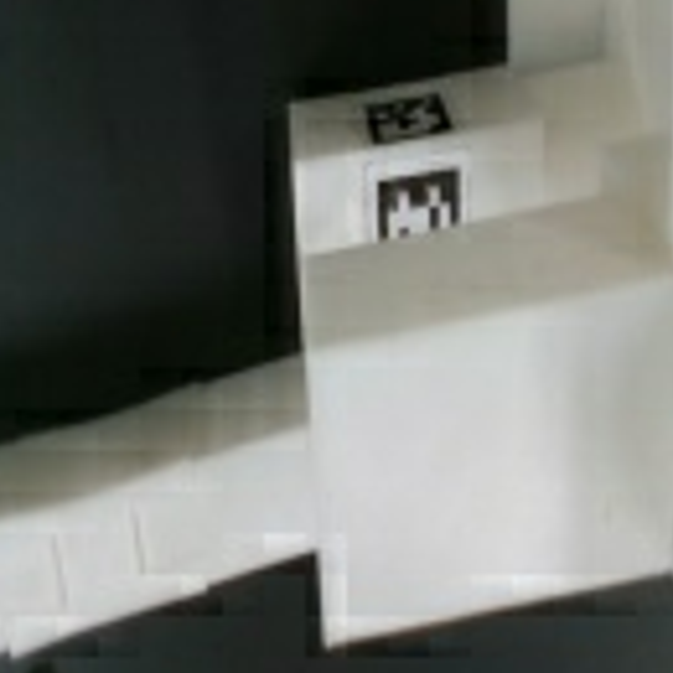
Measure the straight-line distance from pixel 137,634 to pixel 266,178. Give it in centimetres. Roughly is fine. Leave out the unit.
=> 9
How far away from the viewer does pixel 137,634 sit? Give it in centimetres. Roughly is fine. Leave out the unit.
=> 25
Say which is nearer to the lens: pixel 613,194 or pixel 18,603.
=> pixel 613,194
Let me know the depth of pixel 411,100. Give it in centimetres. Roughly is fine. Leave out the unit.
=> 22
